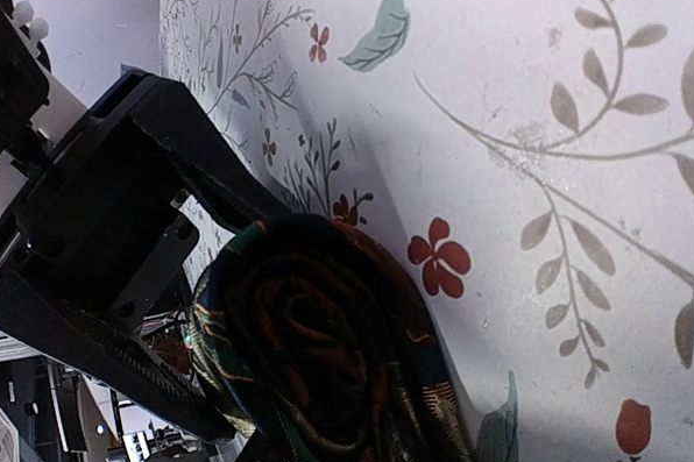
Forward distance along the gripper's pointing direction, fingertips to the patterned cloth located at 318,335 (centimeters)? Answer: 0.7 cm along the approach axis.
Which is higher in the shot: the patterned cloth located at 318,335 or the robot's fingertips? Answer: In the shot, the patterned cloth located at 318,335 appears higher than the robot's fingertips.
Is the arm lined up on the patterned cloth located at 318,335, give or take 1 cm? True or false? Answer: False.
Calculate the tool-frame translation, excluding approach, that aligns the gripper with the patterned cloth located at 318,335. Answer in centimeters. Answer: You'd move 0.4 cm to the left and 2.5 cm up.
